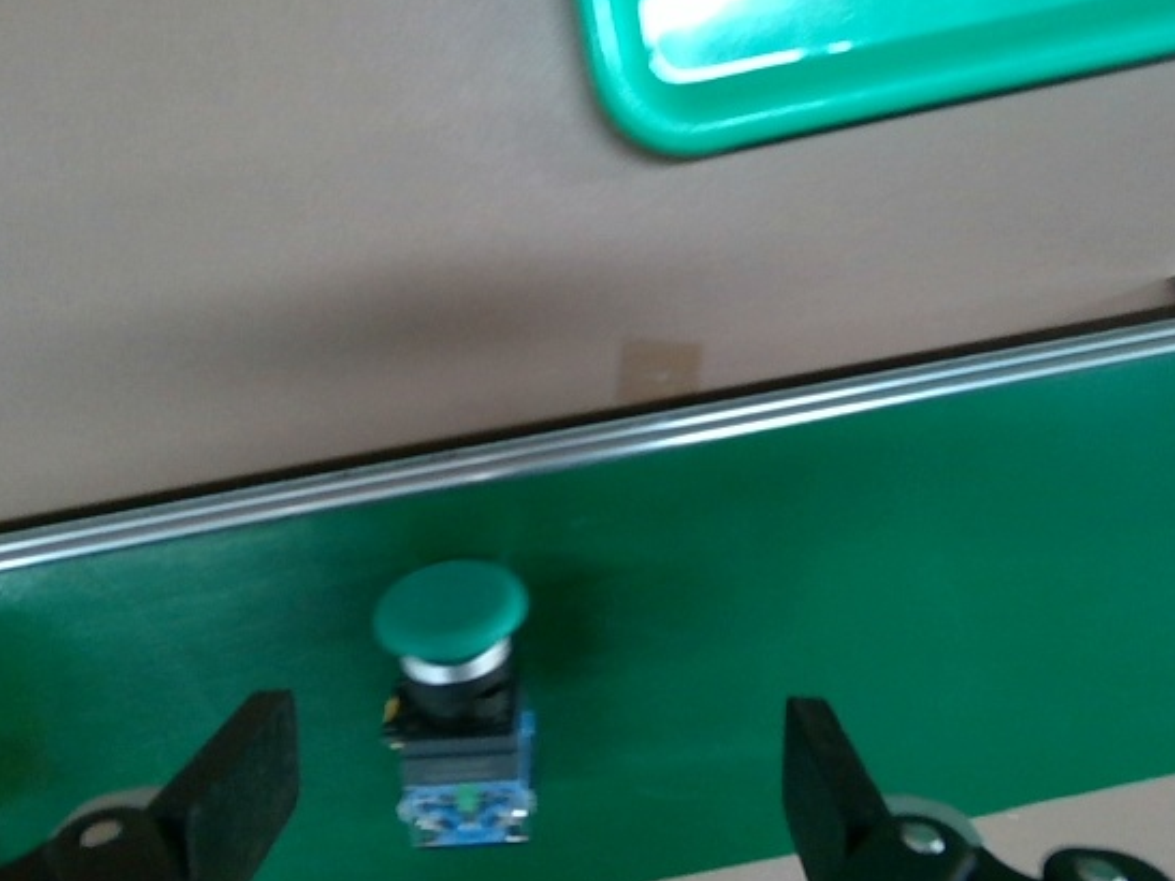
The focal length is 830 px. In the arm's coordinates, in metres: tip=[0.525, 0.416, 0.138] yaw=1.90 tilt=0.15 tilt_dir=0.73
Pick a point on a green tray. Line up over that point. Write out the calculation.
Green tray: pixel (748, 20)
Going straight down, the gripper lands at: (546, 563)
Error right in the picture ≈ 0.068 m
Error up in the picture ≈ 0.154 m
Picture right, in the arm's axes = (cos(yaw), sin(yaw)) = (cos(1.90), sin(1.90)) = (-0.323, 0.946)
Picture up, in the arm's axes = (-sin(yaw), cos(yaw)) = (-0.946, -0.323)
Move = error right × picture right + error up × picture up = 0.068 × (-0.323, 0.946) + 0.154 × (-0.946, -0.323) = (-0.168, 0.015) m
New position = tip + move = (0.525, 0.416) + (-0.168, 0.015) = (0.357, 0.431) m
Length of the move = √((-0.168)² + 0.015²) = 0.169 m
Lined up to begin with (within 0.02 m)? 0.169 ≥ 0.02, so no
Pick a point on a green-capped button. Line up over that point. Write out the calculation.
Green-capped button: pixel (447, 611)
Going straight down, the gripper lands at: (546, 563)
Error right in the picture ≈ -0.027 m
Error up in the picture ≈ -0.008 m
Picture right, in the arm's axes = (cos(yaw), sin(yaw)) = (cos(1.90), sin(1.90)) = (-0.323, 0.946)
Picture up, in the arm's axes = (-sin(yaw), cos(yaw)) = (-0.946, -0.323)
Move = error right × picture right + error up × picture up = -0.027 × (-0.323, 0.946) + (-0.008) × (-0.946, -0.323) = (0.016, -0.023) m
New position = tip + move = (0.525, 0.416) + (0.016, -0.023) = (0.541, 0.393) m
Length of the move = √(0.016² + (-0.023)²) = 0.028 m
Lined up to begin with (within 0.02 m)? 0.028 ≥ 0.02, so no
